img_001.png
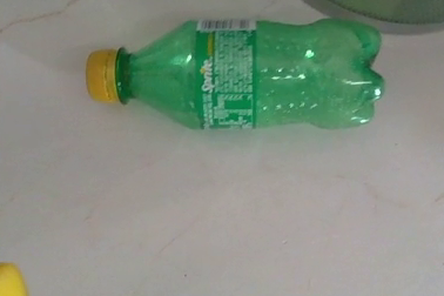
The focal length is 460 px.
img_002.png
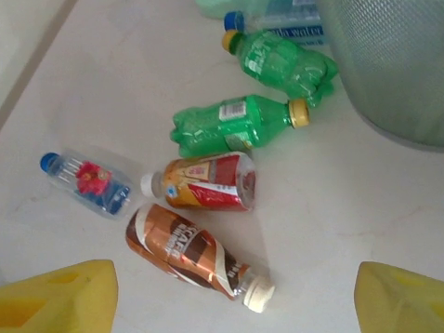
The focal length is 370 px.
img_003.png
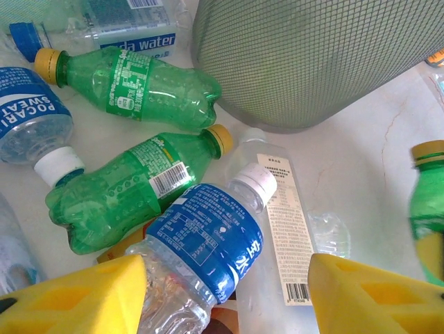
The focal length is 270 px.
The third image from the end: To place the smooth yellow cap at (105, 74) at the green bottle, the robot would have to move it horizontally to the right in the image.
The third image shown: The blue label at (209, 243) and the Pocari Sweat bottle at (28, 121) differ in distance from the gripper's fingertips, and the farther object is the Pocari Sweat bottle.
